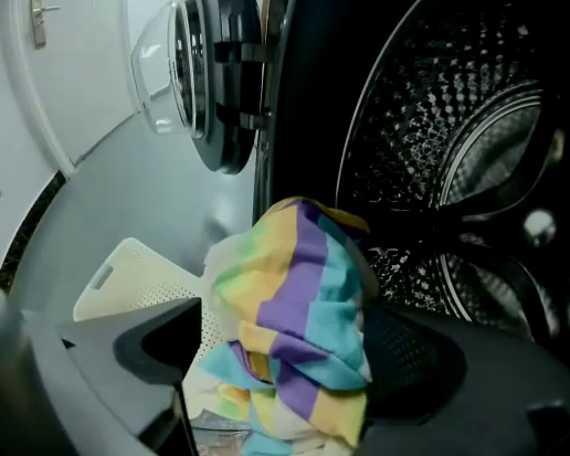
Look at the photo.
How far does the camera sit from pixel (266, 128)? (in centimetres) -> About 18.7 cm.
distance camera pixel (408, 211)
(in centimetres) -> About 34.5 cm.
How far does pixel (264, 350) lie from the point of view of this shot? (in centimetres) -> About 7.0 cm.
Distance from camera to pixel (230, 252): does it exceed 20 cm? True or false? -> False.
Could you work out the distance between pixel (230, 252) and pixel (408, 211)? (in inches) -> About 16.0 in.
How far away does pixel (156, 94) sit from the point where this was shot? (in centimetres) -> About 128.2 cm.
